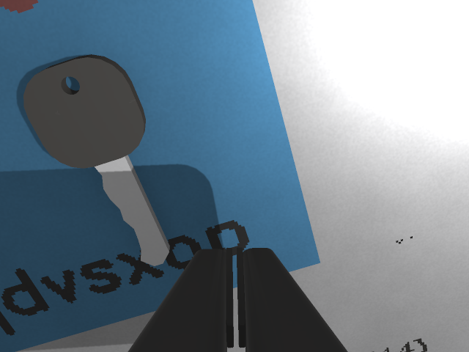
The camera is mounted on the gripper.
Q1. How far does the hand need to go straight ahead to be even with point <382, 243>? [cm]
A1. ~2.5 centimetres

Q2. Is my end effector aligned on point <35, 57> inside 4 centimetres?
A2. No

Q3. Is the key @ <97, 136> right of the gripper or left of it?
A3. Left

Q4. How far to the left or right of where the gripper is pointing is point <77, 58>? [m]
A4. Left: 0.034 metres

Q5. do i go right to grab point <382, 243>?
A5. Yes

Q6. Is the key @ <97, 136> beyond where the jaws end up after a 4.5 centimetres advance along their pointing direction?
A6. No

